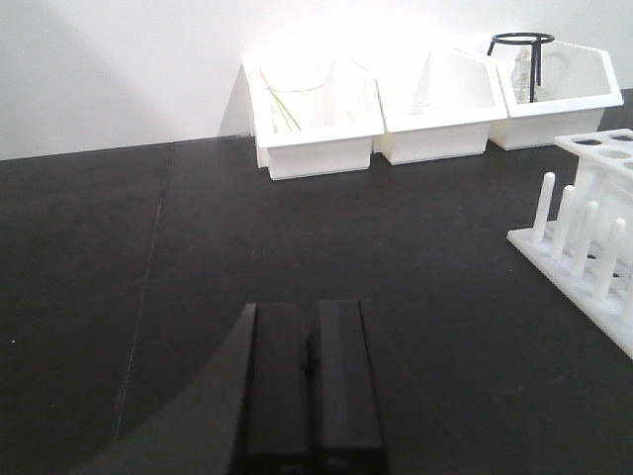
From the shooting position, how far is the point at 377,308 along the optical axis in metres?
0.391

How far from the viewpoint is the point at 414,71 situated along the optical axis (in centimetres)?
80.4

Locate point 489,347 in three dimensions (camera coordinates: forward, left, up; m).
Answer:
(0.345, -0.129, -0.093)

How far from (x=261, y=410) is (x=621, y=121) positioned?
84.0 cm

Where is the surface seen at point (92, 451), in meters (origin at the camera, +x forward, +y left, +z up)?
(0.286, 0.124, -0.137)

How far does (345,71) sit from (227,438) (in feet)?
2.298

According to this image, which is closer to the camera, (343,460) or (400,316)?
(343,460)

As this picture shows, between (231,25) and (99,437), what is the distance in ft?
1.992

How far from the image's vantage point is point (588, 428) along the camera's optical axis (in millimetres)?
283

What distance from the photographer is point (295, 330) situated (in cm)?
10.1

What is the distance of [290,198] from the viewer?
1.904 feet

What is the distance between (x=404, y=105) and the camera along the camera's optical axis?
0.825m

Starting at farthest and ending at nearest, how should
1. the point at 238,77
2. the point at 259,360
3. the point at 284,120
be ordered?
the point at 238,77, the point at 284,120, the point at 259,360

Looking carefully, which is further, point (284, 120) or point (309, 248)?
point (284, 120)

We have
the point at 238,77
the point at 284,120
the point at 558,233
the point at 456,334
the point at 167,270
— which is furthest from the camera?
the point at 238,77

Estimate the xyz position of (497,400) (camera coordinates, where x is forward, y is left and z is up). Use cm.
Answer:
(30.6, -11.9, -11.5)

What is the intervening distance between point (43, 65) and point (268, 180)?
38.8 cm

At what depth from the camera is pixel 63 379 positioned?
1.130ft

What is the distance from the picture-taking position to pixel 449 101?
72.8 cm

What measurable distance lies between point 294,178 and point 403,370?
549 mm

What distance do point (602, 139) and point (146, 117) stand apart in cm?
62.5

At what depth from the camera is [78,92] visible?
743 mm

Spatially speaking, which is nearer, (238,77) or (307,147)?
(307,147)
